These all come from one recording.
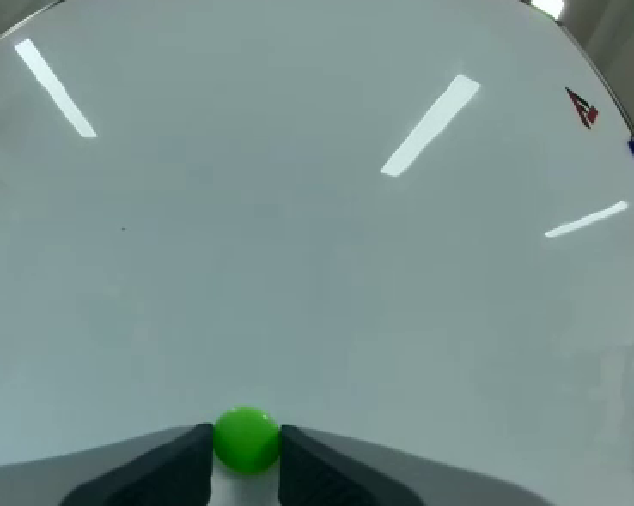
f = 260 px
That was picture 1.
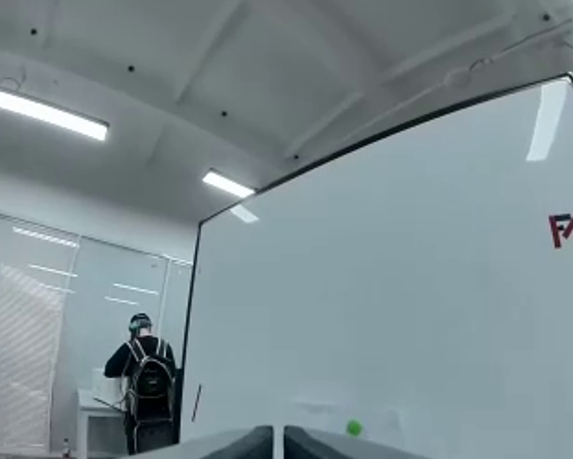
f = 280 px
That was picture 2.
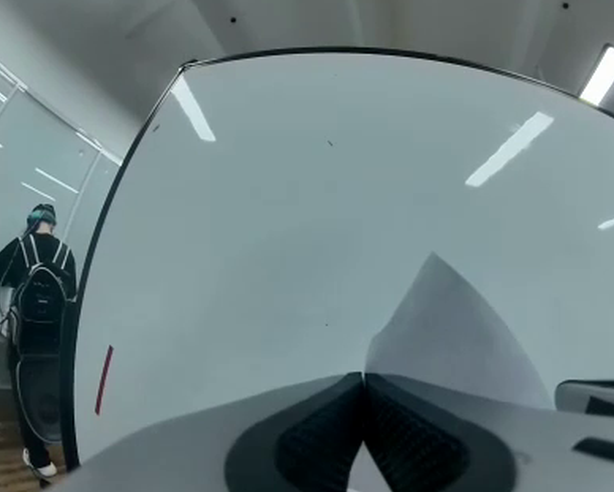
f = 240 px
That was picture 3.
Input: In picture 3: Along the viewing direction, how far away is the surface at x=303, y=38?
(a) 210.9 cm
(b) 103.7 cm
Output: (a) 210.9 cm
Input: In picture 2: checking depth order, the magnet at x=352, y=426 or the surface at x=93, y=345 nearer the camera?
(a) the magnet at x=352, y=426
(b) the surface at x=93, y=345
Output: (a) the magnet at x=352, y=426
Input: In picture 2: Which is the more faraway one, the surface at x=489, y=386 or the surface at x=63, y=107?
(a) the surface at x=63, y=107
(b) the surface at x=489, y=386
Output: (a) the surface at x=63, y=107
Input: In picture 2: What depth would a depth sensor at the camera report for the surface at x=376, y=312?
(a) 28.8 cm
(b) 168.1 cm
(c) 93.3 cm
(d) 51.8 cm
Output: (d) 51.8 cm
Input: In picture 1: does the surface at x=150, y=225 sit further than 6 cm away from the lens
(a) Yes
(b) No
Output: (a) Yes
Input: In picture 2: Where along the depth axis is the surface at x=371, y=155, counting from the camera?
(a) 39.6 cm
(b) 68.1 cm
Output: (b) 68.1 cm
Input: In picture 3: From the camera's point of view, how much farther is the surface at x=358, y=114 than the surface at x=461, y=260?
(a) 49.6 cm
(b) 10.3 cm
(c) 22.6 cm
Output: (b) 10.3 cm
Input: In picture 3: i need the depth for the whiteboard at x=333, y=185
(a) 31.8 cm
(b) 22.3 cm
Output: (a) 31.8 cm
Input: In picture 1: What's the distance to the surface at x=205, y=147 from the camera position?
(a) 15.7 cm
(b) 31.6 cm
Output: (a) 15.7 cm
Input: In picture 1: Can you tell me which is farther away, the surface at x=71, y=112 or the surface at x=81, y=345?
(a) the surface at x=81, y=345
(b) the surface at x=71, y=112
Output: (b) the surface at x=71, y=112
